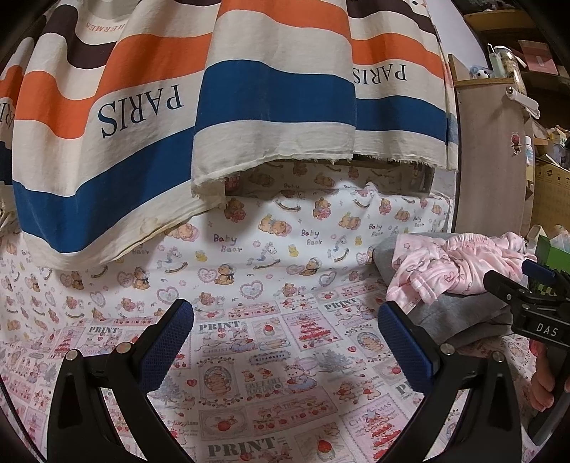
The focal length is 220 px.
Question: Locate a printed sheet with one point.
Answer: (267, 356)

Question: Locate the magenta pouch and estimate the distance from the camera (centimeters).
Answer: I can't answer that: there isn't a magenta pouch in the photo.

